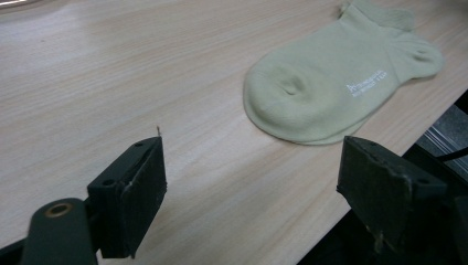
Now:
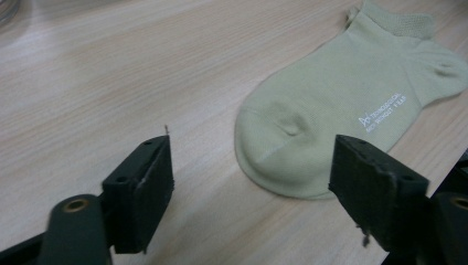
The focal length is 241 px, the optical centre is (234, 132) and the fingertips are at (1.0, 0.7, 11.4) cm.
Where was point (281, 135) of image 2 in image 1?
[282, 93]
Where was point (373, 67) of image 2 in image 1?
[360, 49]
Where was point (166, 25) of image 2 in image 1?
[186, 6]
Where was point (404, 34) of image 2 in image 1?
[388, 25]
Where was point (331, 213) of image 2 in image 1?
[322, 157]
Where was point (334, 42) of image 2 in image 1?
[328, 28]
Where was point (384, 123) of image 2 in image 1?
[368, 92]
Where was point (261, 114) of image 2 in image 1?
[266, 75]
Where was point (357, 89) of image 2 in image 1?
[346, 64]
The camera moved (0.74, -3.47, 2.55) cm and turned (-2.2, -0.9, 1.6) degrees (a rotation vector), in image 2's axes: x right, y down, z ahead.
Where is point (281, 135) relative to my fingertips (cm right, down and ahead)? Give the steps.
Match in image 1: (282, 93)
Lens distortion: small
With the camera's turn undone = (282, 93) rotated by (2.2, 0.9, -1.6) degrees = (285, 82)
Shift in y = 82 - 135 = -53 px
Pixels from centre = 82 - 132 = -50 px
Depth = (focal length × move down - pixels from centre × move ahead) / shift = (241 × (-3.47) - (-50) × 2.55) / (-53) = (-836.27 - (-127.5)) / (-53) = -708.77 / (-53) = 13.4 cm
Right of the camera = (x - centre x) × depth / focal length = (281 - 234) × 13.4 / 241 = 2.6 cm
Down from the camera = (y - centre y) × depth / focal length = (135 - 132) × 13.4 / 241 = 0.2 cm
Offset = (right, down, depth) - fingertips = (2.6, 0.2, 13.4) - (1.0, 0.7, 11.4) = (1.6, -0.5, 2.0) cm
If I closed now, would that point be between the fingertips? no
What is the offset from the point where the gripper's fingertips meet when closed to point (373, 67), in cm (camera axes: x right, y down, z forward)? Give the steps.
Match in image 1: (360, 49)
Lens distortion: small
With the camera's turn undone = (360, 49) rotated by (2.2, 0.9, -1.6) degrees = (364, 34)
Shift in y = 34 - 67 = -33 px
Pixels from centre = 34 - 132 = -98 px
Depth = (focal length × move down - pixels from centre × move ahead) / shift = (241 × (-3.47) - (-98) × 2.55) / (-33) = (-836.27 - (-249.9)) / (-33) = -586.37 / (-33) = 17.8 cm
Right of the camera = (x - centre x) × depth / focal length = (373 - 234) × 17.8 / 241 = 10.3 cm
Down from the camera = (y - centre y) × depth / focal length = (67 - 132) × 17.8 / 241 = -4.8 cm
Offset = (right, down, depth) - fingertips = (10.3, -4.8, 17.8) - (1.0, 0.7, 11.4) = (9.3, -5.5, 6.4) cm
If I closed now, would that point be between the fingertips? no
